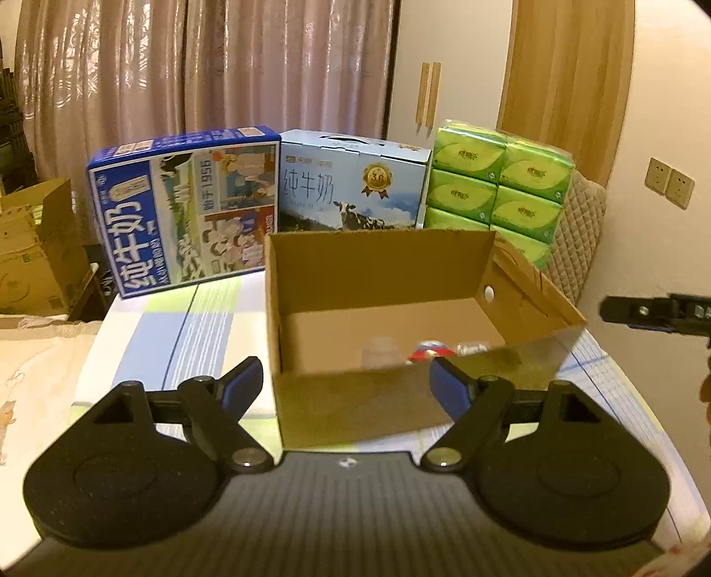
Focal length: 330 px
(1) What depth does the camera see pixel (305,116) at? Reply in plain English.
Solution: Roughly 128.7 cm.
(2) For the log: distance between pixel (401,193) and pixel (374,393)? Reply in plain English.
Solution: Roughly 33.6 cm.
(3) Between pixel (351,8) and pixel (374,393), which is further from where the shot was taken? Reply in plain English.
Solution: I'd go with pixel (351,8).
(4) Which of the two, pixel (229,122) or pixel (401,193), is further from the camera? Reply in plain English.
Solution: I think pixel (229,122).
(5) Find the depth of pixel (276,20). Reply in plain English.
Solution: About 102.1 cm.
(6) So how far away from us is pixel (140,129) in this picture? Reply in plain English.
Solution: Depth: 113.8 cm.
